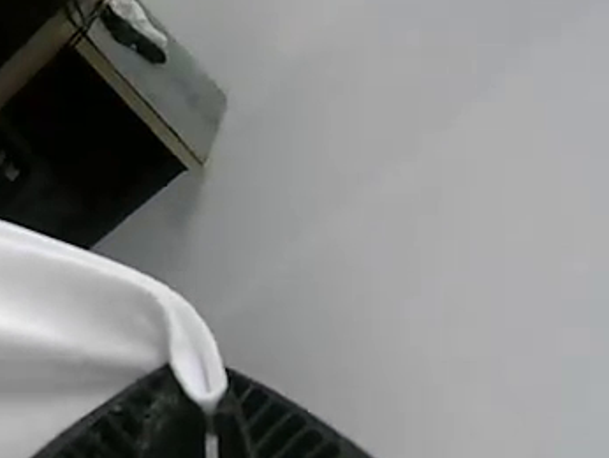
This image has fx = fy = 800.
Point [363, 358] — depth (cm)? Close to 99.4 centimetres.
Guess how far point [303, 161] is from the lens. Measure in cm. About 132.4 centimetres.
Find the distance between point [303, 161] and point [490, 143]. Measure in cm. Close to 32.2 centimetres.
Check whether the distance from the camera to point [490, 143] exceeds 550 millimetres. Yes.
